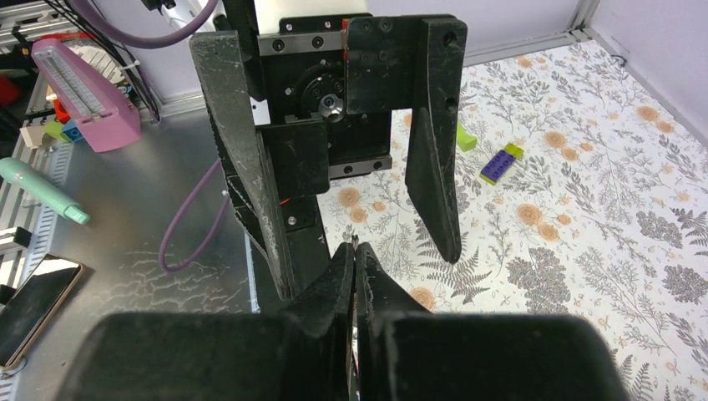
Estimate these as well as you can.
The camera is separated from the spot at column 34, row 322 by 54 cm.
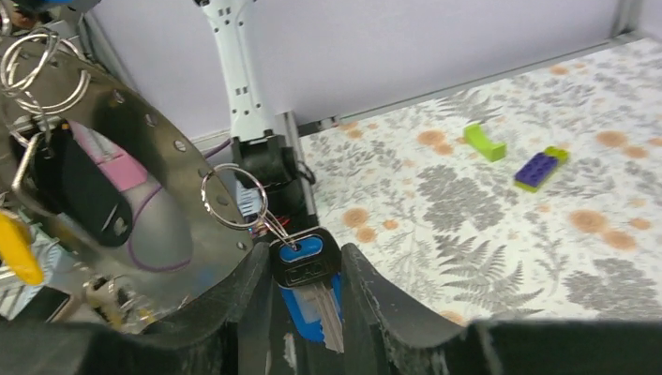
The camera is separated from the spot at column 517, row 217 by 56 cm.
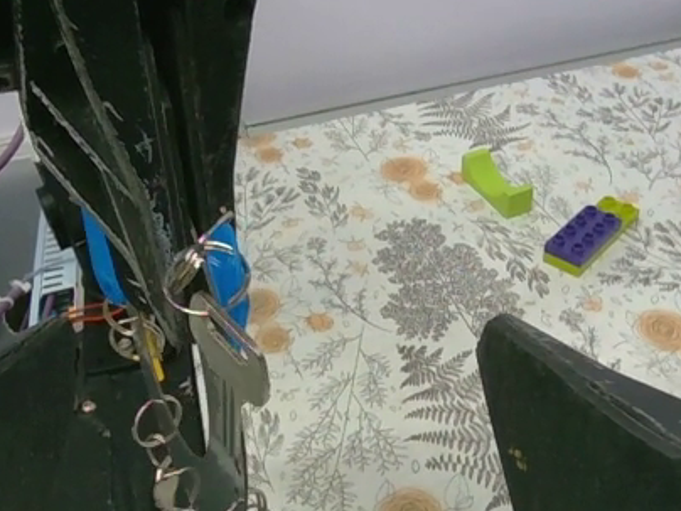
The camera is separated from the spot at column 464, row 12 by 88 cm.
